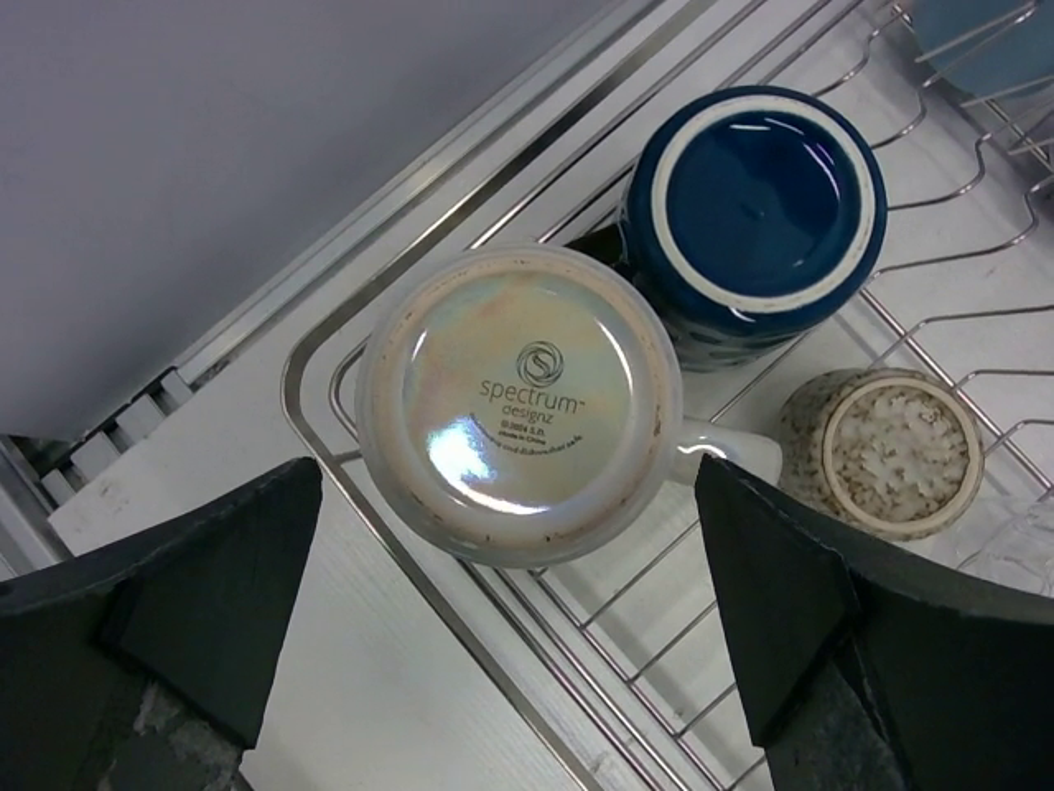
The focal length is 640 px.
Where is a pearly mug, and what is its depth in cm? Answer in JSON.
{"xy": [516, 404], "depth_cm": 16.7}
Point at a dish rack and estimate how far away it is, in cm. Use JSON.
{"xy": [315, 412], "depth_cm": 31.1}
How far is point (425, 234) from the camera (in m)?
0.32
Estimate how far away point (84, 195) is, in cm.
23.5
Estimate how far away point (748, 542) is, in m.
0.11
